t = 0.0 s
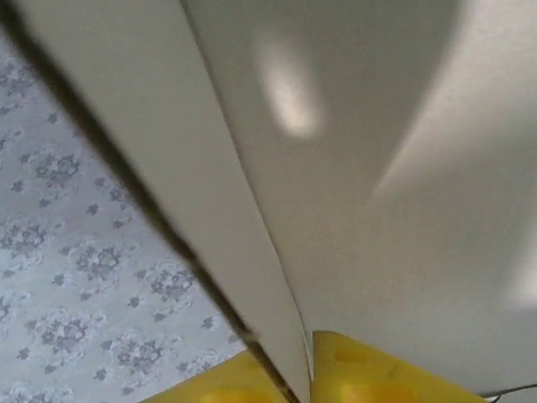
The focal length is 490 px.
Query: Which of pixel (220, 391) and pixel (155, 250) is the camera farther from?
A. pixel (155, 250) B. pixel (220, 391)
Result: A
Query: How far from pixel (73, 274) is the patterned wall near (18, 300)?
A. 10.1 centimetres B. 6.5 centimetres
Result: B
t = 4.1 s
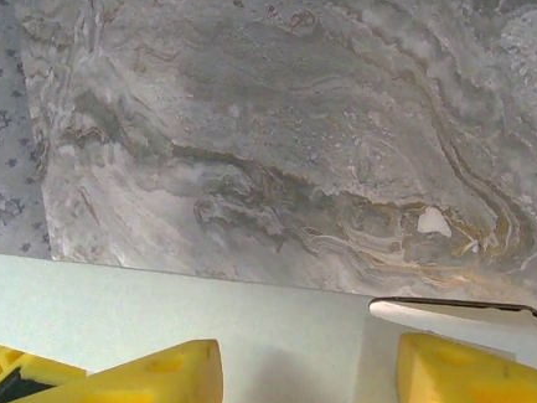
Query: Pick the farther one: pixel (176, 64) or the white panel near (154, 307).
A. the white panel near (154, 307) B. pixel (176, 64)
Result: B
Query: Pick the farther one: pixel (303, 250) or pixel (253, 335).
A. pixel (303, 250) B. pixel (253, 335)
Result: A
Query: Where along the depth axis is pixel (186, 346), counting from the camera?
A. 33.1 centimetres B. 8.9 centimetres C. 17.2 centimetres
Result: B
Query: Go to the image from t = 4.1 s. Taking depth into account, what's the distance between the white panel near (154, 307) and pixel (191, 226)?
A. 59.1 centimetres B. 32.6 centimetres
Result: B
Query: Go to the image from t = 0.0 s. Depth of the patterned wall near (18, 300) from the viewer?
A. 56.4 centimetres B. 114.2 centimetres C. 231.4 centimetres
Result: A
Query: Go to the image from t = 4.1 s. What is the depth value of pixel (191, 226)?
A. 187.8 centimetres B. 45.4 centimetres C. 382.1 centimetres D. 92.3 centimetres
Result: B
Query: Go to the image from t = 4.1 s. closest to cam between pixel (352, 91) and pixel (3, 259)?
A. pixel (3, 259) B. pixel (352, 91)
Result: A
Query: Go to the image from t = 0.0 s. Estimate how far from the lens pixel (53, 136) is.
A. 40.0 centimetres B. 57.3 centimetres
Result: B
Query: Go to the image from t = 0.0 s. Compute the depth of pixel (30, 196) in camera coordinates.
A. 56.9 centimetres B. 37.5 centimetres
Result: A
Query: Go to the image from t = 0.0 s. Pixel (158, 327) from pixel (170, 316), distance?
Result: 1.7 centimetres.
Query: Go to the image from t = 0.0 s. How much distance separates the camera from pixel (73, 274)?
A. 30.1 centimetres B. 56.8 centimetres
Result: B
